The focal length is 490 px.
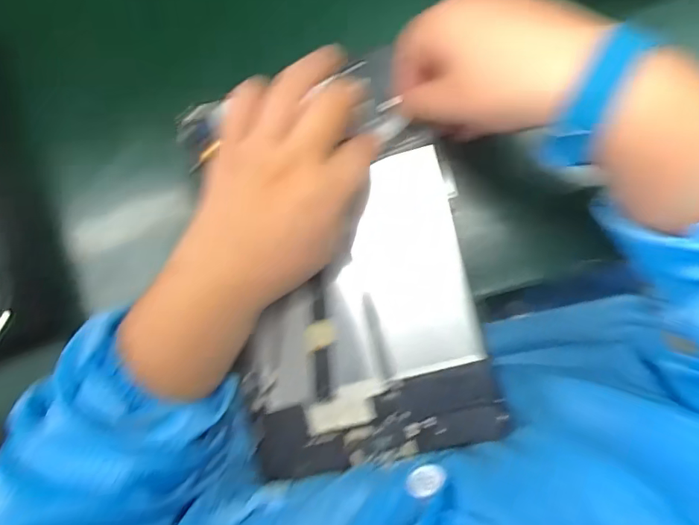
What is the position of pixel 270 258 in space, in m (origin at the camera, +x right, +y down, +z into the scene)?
(-0.041, -0.002, 0.256)

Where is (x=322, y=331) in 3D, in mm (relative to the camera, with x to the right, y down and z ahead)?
(-16, 41, 296)

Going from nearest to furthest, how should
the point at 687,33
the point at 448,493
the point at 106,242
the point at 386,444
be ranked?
the point at 448,493 → the point at 386,444 → the point at 687,33 → the point at 106,242

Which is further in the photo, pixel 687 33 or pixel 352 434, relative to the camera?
pixel 687 33

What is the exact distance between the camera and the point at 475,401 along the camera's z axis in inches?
10.92

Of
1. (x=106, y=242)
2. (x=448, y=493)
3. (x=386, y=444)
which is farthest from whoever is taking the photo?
(x=106, y=242)

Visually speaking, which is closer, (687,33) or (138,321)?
(138,321)

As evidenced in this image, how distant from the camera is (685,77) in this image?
20.3cm

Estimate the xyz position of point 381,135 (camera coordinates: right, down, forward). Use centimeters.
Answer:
(1.9, -7.6, 29.6)

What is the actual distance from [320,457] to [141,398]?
0.348 feet

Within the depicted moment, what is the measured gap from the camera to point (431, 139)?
29.2 centimetres

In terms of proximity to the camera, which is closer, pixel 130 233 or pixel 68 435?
pixel 68 435

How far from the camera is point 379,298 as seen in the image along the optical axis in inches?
11.55

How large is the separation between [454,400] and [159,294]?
171mm

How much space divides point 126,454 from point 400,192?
0.766ft

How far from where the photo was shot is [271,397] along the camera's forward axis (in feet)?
0.976

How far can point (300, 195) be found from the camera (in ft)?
0.816

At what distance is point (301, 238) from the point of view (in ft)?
0.842

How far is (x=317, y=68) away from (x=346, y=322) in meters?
0.141

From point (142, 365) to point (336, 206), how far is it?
0.132 metres

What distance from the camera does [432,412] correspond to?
0.282m

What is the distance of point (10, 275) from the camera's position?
0.326 metres

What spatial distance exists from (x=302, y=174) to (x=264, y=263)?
0.164 ft
